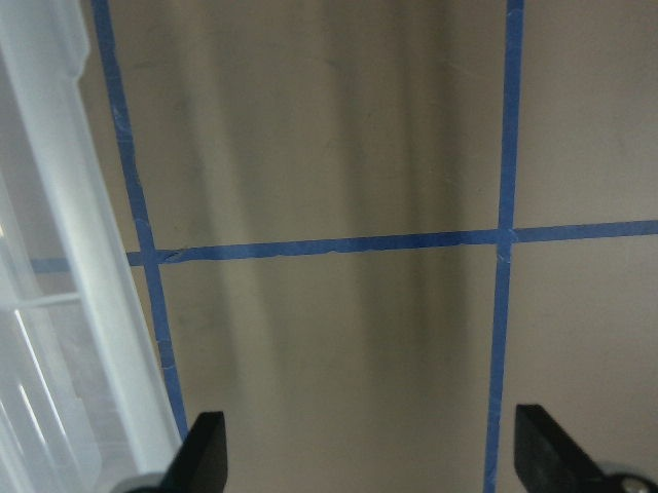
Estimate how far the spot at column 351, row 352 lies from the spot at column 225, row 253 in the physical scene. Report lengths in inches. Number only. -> 4.5
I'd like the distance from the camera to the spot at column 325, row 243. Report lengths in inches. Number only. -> 12.5
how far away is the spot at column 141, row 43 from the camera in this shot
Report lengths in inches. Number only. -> 10.9
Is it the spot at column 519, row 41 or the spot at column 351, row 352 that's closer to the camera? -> spot at column 519, row 41
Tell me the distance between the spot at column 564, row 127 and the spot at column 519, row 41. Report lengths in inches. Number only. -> 2.4
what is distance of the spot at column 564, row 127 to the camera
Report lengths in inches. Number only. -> 11.6
